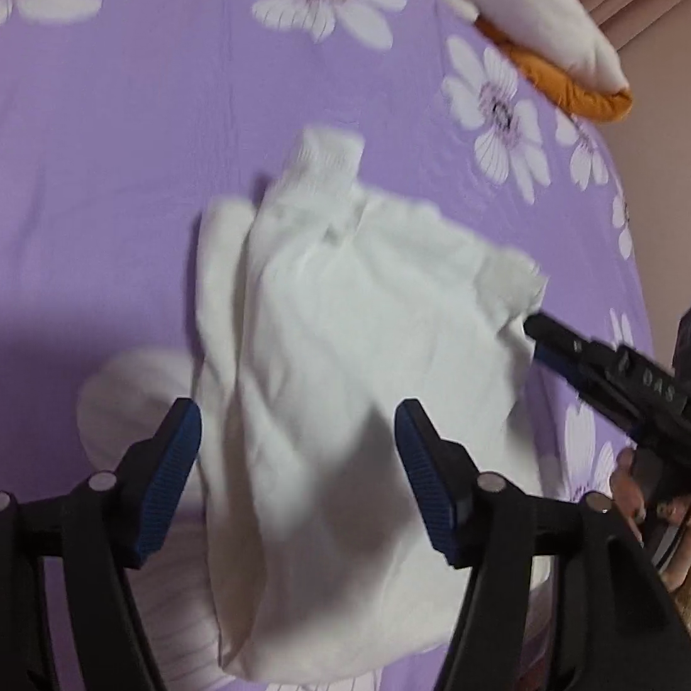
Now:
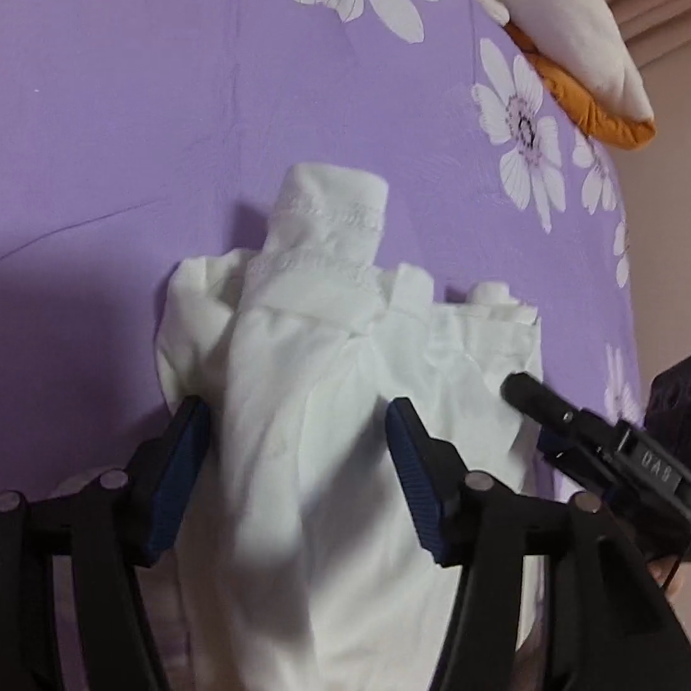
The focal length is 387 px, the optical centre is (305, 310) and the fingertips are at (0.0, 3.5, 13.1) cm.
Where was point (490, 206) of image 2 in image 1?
[467, 183]
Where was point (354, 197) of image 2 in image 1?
[339, 152]
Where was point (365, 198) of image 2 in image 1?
[346, 155]
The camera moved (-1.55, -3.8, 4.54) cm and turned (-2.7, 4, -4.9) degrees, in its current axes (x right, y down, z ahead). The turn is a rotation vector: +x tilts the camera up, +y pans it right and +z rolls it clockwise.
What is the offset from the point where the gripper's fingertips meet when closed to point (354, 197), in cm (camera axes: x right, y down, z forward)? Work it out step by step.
In image 1: (339, 152)
Lens distortion: too large to triangulate
Depth by eye ≈ 12.2 cm
Right of the camera = (x − centre x) × depth / focal length = (354 − 305) × 12.2 / 387 = 1.5 cm
Down from the camera = (y − centre y) × depth / focal length = (197 − 310) × 12.2 / 387 = -3.6 cm
From the fingertips = (right, down, depth) − fingertips = (1.5, -3.6, 12.2) − (0.0, 3.5, 13.1) = (1.5, -7.1, -0.9) cm
Between the fingers? no
